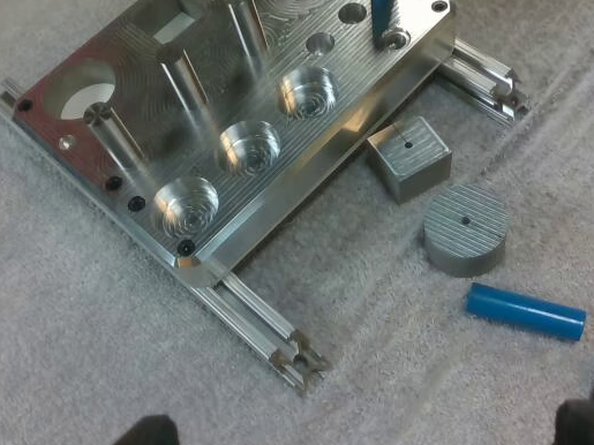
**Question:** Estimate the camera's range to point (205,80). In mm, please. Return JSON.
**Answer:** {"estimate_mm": 458}

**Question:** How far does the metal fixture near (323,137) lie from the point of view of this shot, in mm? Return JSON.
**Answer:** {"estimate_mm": 425}

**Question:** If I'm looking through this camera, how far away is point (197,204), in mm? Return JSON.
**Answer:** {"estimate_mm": 417}

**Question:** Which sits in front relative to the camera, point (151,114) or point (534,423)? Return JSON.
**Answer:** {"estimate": "point (534,423)"}

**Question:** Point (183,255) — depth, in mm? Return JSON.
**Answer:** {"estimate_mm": 400}

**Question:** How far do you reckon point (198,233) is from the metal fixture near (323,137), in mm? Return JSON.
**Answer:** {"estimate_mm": 94}

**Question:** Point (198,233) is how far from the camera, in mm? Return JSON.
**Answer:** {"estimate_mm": 407}

